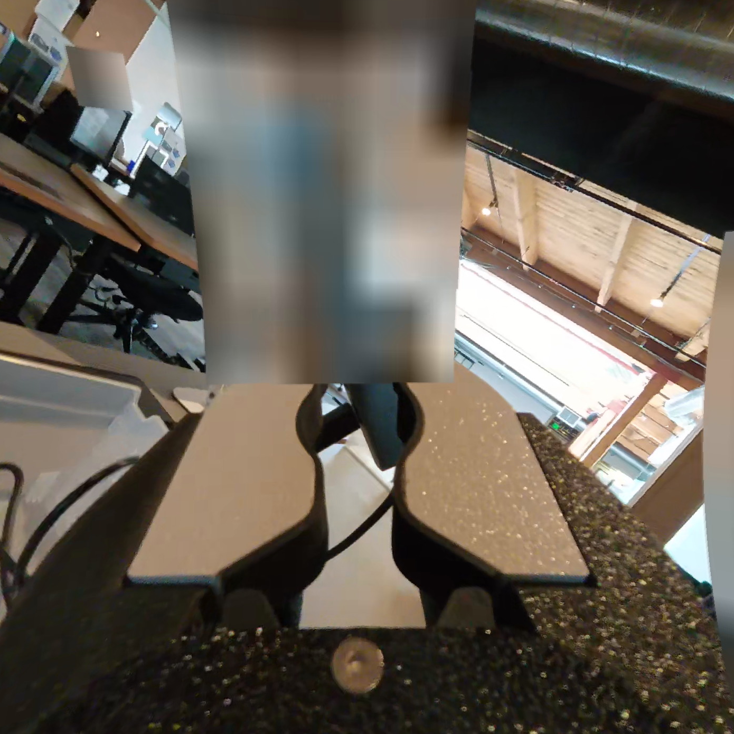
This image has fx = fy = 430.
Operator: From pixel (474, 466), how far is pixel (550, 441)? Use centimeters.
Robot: 1.8
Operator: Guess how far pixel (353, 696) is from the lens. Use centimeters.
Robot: 4.5
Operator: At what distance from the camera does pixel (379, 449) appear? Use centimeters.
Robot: 13.3
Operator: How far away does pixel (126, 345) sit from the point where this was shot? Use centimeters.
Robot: 230.8
